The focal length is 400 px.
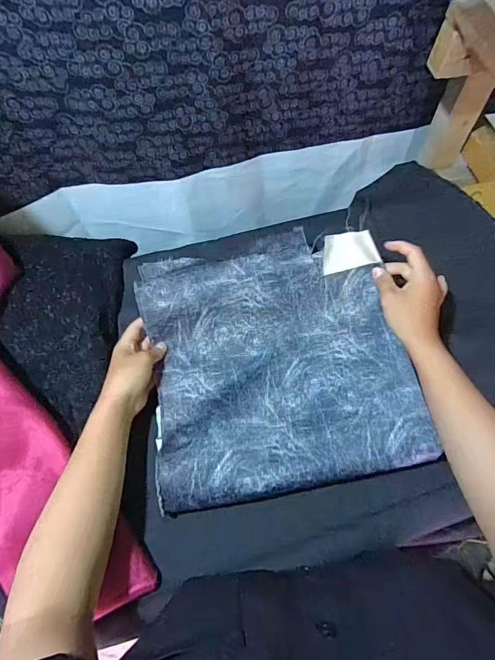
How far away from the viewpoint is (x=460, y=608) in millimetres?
266

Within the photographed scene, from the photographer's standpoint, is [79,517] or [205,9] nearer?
[79,517]

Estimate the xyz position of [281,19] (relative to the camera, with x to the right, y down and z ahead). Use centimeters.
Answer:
(4.5, -41.7, 53.6)

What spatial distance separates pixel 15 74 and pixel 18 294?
0.297 m

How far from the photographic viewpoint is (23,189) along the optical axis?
0.686m

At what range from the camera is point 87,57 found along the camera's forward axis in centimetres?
52.0

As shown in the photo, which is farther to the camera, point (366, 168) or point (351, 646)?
point (366, 168)

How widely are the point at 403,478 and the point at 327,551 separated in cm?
11.6

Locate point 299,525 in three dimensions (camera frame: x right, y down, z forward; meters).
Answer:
(0.059, 0.223, 0.454)

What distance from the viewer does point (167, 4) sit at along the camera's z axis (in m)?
0.489

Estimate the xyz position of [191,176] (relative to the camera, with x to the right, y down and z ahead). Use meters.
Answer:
(-0.104, -0.285, 0.741)

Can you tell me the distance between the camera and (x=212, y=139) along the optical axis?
67.2cm

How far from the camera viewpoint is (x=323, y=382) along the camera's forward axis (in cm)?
48.6

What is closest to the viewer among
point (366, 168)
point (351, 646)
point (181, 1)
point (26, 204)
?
point (351, 646)

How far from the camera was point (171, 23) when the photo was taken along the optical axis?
508mm

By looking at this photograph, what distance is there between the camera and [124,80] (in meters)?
0.553

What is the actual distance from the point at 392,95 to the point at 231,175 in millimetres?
306

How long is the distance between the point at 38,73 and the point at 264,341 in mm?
476

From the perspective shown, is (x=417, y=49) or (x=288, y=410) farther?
(x=417, y=49)

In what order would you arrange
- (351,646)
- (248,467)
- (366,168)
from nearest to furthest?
(351,646) → (248,467) → (366,168)

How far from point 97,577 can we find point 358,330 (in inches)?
15.07

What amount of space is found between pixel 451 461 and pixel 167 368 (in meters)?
0.340

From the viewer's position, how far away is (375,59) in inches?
24.23
